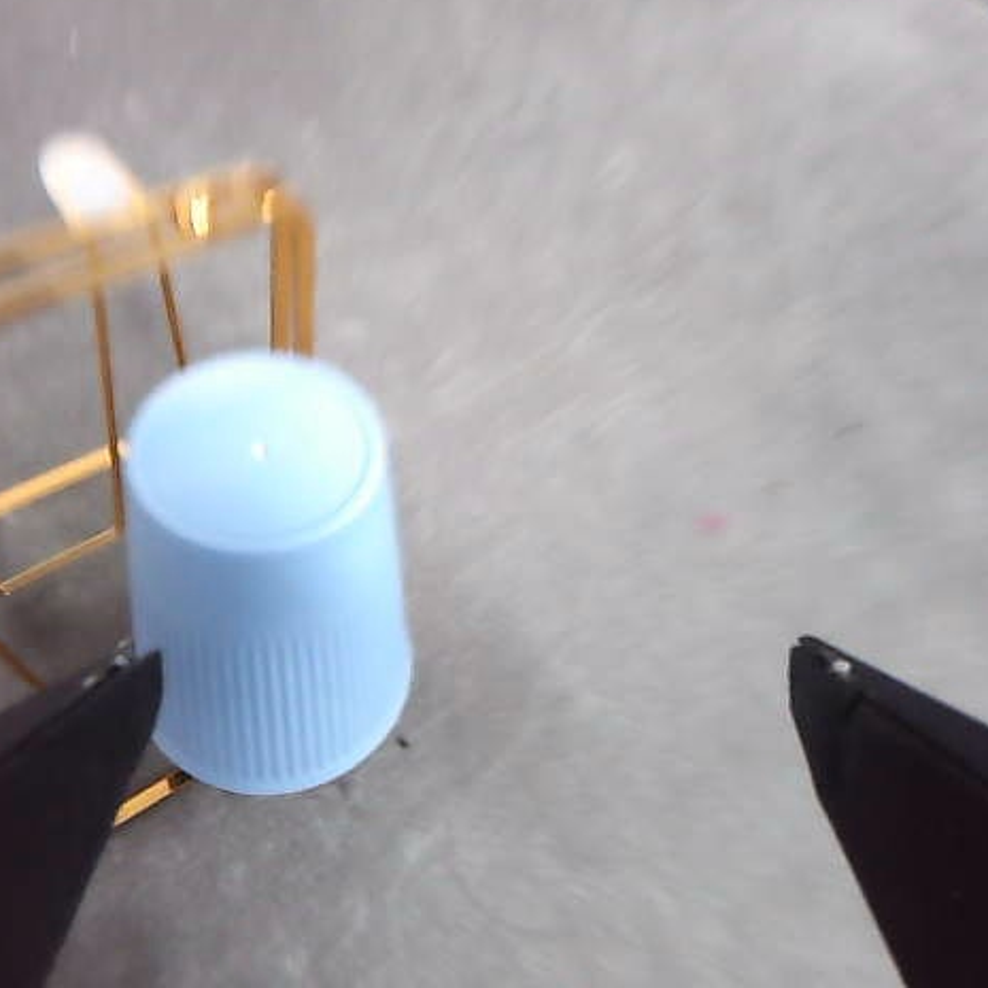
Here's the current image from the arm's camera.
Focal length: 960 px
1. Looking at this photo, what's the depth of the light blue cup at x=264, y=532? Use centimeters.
approximately 20.5 cm
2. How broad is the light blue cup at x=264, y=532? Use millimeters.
approximately 64 mm
